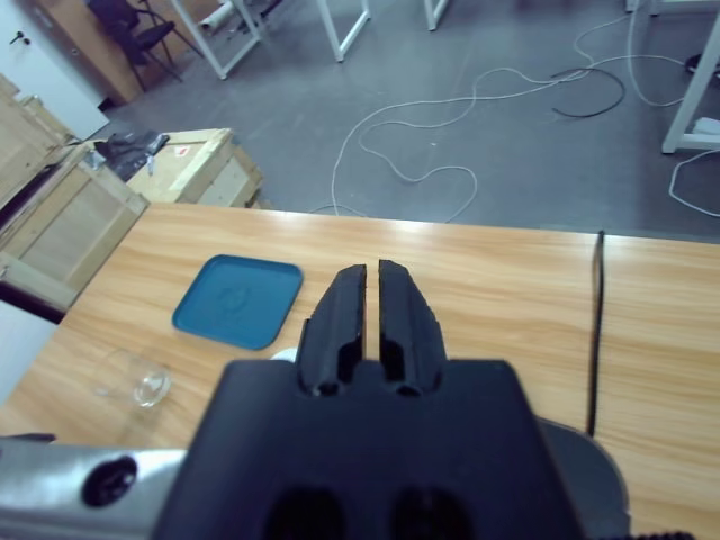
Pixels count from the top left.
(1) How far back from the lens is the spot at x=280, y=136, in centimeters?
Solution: Depth: 233.2 cm.
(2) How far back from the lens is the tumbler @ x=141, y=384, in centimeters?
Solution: 56.6 cm or so.
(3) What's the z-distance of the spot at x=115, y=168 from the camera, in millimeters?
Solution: 1375 mm from the camera.
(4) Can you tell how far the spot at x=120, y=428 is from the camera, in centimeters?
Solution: The spot at x=120, y=428 sits about 54.1 cm away.
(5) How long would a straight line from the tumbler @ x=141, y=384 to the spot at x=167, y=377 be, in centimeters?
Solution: roughly 4.6 cm
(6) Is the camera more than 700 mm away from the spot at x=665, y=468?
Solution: No
